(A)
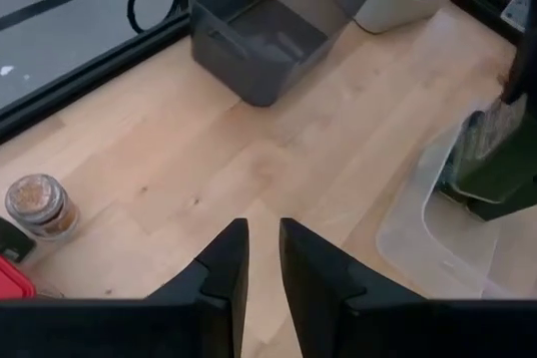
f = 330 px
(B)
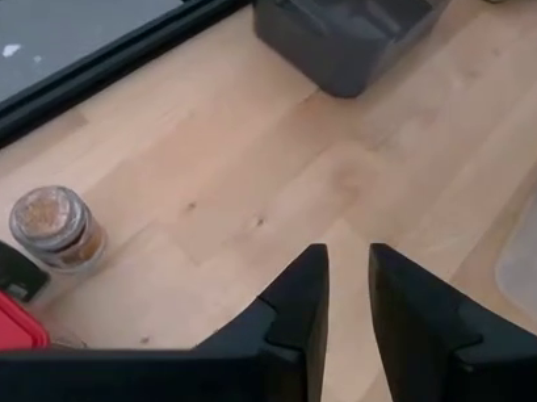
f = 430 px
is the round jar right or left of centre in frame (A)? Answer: left
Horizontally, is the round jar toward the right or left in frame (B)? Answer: left
